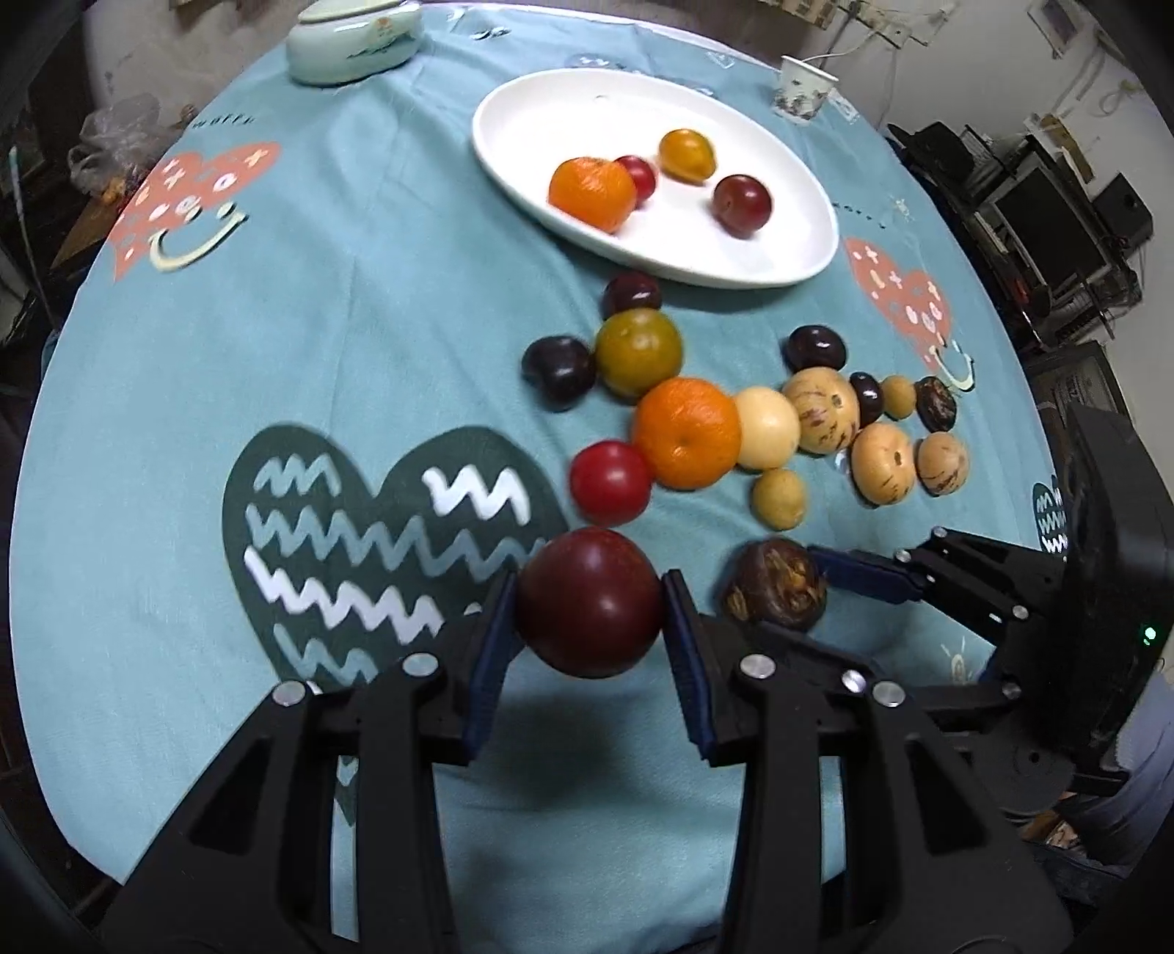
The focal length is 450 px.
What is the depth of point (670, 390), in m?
0.17
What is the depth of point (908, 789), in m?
0.04
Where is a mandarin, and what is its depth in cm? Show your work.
Location: (687, 428)
Endpoints: (657, 384), (720, 478)
Apparent span = sqrt((720 - 657)^2 + (478 - 384)^2) = 113 px
Real span: about 4.4 cm
Depth = focal length * real span / apparent span = 450 * 4.4 / 113 = 17.5 cm
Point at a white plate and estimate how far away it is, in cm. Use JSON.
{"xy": [540, 120], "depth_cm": 25.4}
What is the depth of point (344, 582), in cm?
14.6
